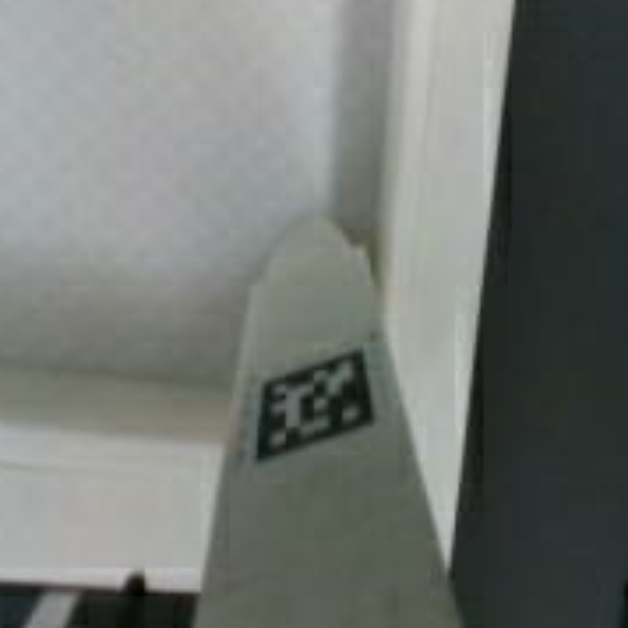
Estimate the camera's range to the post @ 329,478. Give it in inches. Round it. 3
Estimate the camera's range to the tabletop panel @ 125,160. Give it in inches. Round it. 7
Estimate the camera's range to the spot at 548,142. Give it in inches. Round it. 7
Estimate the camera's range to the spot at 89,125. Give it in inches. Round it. 7
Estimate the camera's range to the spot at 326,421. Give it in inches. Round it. 4
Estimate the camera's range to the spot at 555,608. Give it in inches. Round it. 8
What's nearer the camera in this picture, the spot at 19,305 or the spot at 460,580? spot at 19,305
